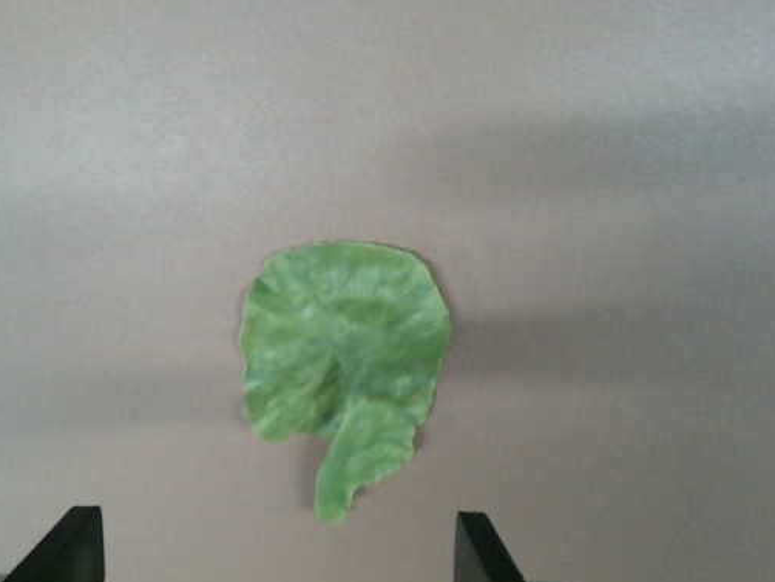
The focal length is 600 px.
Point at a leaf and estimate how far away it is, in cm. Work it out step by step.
Position in the image: (346, 328)
Opposite edges: (241, 351), (431, 403)
Size in pixels = sqrt((431 - 241)^2 + (403 - 351)^2) = 197 px
Real size ≈ 10.0 cm
Depth = focal length * real size / size in pixels = 600 * 10.0 / 197 = 30.5 cm
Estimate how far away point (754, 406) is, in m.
0.28
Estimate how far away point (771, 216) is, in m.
0.26
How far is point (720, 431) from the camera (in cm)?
29.0
